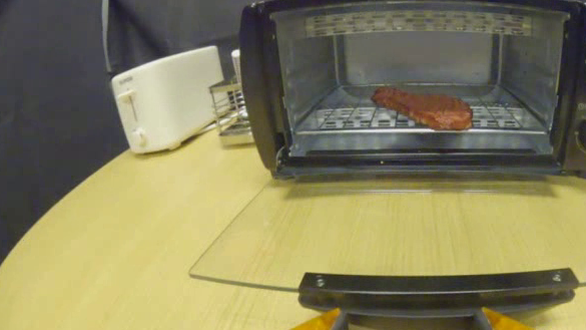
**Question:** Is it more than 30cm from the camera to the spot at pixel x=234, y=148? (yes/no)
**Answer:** Yes

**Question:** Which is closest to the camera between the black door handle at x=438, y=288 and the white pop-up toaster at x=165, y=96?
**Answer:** The black door handle

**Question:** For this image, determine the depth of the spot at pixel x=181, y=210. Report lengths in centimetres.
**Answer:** 32.4cm

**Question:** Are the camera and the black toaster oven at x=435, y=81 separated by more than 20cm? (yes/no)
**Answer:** Yes

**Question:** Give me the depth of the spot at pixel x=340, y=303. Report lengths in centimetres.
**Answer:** 13.8cm

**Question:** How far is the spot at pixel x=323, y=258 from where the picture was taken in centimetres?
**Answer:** 21.1cm

